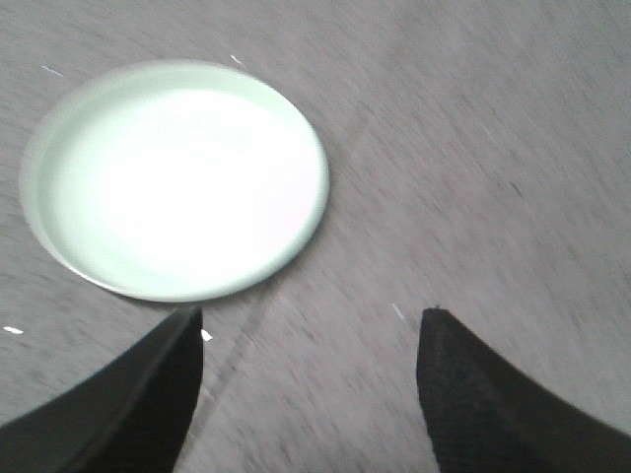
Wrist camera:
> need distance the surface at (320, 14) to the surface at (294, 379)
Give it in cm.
32 centimeters.
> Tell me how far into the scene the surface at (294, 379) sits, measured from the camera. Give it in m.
0.26 meters.
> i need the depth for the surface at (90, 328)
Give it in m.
0.27 meters.
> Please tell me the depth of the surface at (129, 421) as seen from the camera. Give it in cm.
7 centimeters.
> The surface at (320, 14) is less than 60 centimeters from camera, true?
Yes.
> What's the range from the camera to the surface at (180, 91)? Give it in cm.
37 centimeters.
